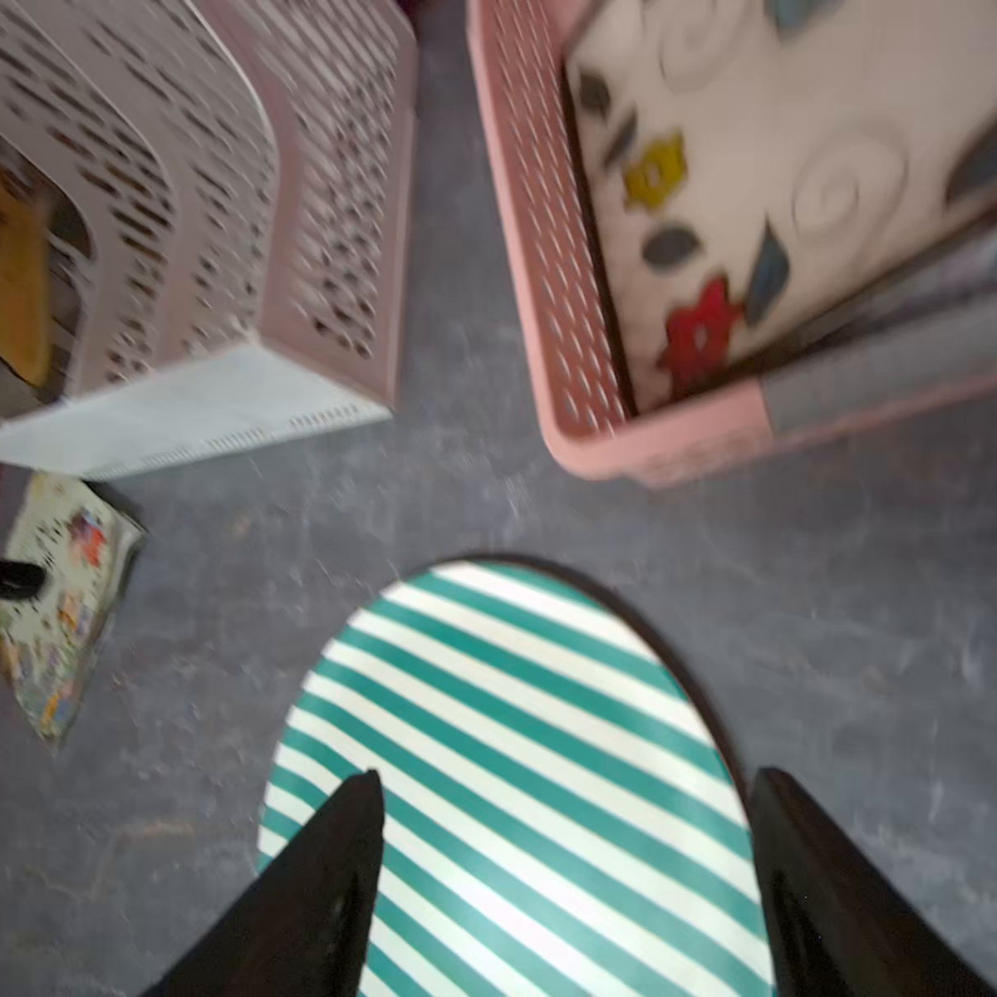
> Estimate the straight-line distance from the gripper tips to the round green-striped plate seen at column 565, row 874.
approx. 16.1 cm
